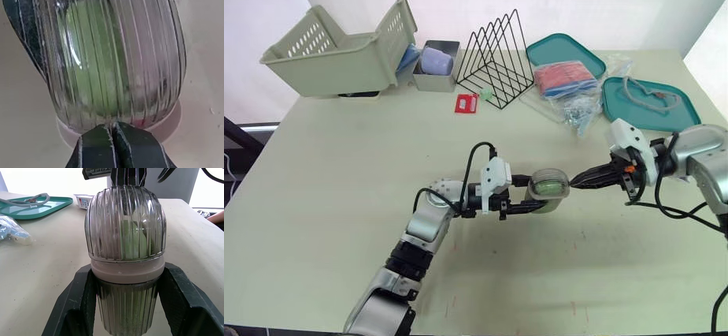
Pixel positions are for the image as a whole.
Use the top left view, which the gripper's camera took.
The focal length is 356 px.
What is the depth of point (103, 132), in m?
0.10
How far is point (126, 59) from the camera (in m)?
0.11
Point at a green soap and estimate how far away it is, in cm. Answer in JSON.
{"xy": [89, 47], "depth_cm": 11.1}
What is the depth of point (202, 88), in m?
0.20
